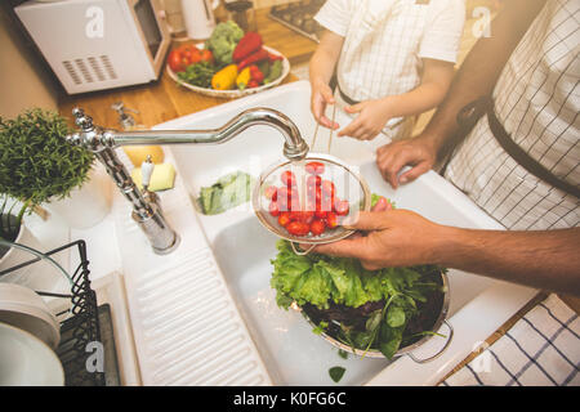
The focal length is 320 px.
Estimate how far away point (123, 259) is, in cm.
44.6
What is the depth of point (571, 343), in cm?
37.4
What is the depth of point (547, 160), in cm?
43.9
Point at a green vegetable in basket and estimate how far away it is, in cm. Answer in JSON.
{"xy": [356, 296], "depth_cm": 42.8}
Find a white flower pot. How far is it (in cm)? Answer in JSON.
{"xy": [85, 201], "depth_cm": 45.8}
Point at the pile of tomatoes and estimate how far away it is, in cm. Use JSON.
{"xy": [313, 202], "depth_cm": 48.2}
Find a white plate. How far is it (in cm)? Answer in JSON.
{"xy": [236, 92], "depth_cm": 74.9}
